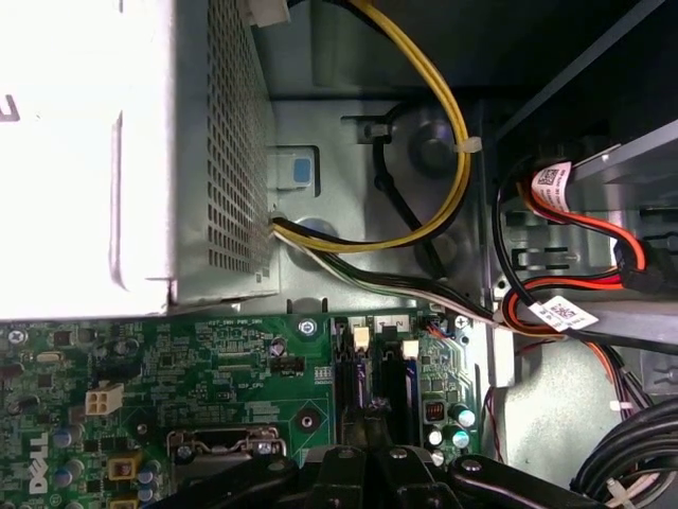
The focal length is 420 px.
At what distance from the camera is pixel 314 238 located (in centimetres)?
18.0

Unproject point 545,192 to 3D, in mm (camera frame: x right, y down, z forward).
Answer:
(74, -24, 149)

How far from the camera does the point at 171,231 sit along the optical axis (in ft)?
0.188

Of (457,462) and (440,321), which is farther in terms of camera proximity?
(440,321)

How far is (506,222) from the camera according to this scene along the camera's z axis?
0.687ft

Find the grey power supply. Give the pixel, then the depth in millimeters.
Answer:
(127, 159), 57 millimeters

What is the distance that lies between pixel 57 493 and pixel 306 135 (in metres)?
0.203

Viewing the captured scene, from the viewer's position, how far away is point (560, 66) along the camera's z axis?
0.595ft

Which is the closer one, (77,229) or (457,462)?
(77,229)

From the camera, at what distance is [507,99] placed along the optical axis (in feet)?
0.696

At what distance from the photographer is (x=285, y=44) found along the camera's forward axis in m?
0.164

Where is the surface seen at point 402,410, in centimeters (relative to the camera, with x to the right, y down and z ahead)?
(2.8, 6.6, 18.4)

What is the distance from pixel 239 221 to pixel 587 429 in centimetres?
21.2

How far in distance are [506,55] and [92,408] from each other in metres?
0.232

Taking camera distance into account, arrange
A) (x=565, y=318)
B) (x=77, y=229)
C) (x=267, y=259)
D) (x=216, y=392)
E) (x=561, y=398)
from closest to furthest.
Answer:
1. (x=77, y=229)
2. (x=565, y=318)
3. (x=267, y=259)
4. (x=216, y=392)
5. (x=561, y=398)

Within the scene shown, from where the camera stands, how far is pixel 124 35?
0.191 feet

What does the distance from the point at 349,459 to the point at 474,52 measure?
0.159 m

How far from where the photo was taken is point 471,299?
21.0 centimetres
